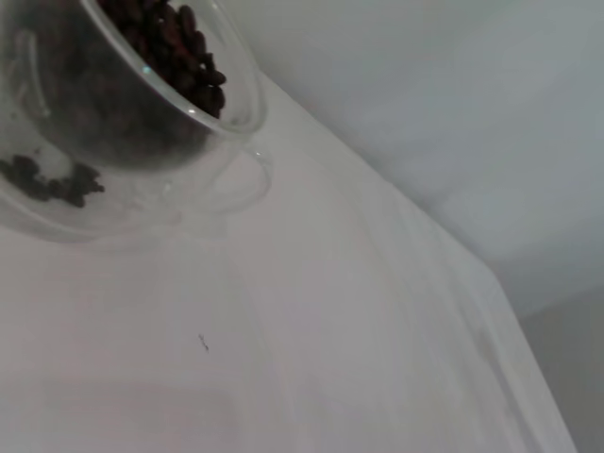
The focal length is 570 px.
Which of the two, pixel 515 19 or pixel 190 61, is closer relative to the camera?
pixel 190 61

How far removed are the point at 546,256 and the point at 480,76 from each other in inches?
18.27

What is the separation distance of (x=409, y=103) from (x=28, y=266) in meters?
0.428

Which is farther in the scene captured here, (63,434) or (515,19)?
(515,19)

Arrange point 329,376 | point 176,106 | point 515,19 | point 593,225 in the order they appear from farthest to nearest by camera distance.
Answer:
point 593,225
point 515,19
point 329,376
point 176,106

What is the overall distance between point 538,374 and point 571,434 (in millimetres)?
281

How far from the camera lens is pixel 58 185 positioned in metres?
0.211

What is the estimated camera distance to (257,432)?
9.47 inches

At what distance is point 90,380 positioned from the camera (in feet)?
0.604

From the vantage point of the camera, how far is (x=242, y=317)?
0.272 metres

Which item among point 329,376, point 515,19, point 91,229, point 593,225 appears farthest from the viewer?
point 593,225

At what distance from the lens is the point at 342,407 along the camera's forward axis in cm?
31.1

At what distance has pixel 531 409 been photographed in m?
0.685

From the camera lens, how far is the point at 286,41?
45.2cm

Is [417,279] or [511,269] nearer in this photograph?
[417,279]

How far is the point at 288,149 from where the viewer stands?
0.429 meters

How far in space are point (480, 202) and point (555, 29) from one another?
0.265m

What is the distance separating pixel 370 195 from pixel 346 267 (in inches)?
6.06

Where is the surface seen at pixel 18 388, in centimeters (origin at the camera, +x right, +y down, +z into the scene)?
(-7.8, 4.5, 16.3)

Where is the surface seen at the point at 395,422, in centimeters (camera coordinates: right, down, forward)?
(6.2, 12.0, 35.9)

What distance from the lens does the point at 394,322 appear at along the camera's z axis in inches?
17.47

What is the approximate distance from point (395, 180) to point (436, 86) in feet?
0.460

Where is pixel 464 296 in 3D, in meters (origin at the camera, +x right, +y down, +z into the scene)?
(0.198, 0.080, 0.677)
